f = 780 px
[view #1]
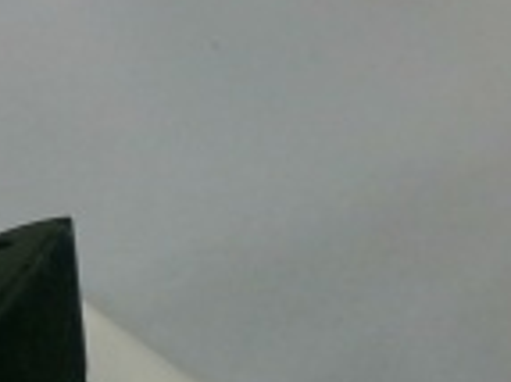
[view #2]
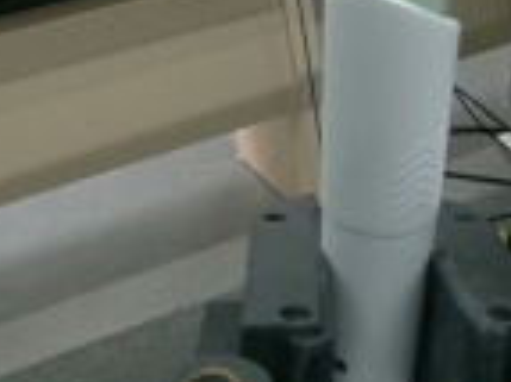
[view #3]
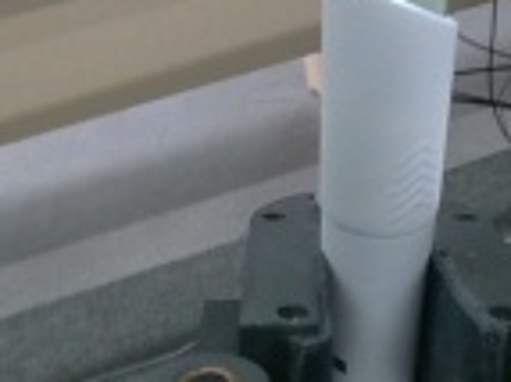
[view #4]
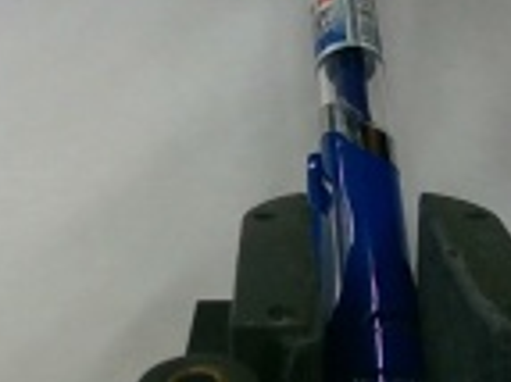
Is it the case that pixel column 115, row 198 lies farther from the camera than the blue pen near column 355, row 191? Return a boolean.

True

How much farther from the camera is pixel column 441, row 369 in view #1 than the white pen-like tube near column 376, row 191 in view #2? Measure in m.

0.070

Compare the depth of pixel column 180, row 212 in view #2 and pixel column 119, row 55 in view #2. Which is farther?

pixel column 180, row 212 in view #2

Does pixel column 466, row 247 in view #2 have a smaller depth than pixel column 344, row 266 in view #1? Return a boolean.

True

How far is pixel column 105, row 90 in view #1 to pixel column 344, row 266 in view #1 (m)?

0.089

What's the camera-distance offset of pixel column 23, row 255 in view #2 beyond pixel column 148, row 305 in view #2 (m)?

0.311

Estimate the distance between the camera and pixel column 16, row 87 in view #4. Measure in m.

0.171

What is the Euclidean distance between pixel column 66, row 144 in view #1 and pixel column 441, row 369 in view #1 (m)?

0.113

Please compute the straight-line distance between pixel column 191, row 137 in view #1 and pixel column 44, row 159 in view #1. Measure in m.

0.038

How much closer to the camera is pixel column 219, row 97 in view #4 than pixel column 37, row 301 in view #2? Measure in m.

1.689

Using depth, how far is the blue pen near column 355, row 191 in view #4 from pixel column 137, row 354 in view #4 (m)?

0.050

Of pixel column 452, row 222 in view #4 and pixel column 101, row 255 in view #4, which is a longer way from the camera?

pixel column 101, row 255 in view #4

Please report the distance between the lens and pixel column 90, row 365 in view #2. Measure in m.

1.594

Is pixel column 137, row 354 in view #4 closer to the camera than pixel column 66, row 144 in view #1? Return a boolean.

True

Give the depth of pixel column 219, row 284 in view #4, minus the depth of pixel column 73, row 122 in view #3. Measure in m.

-1.405

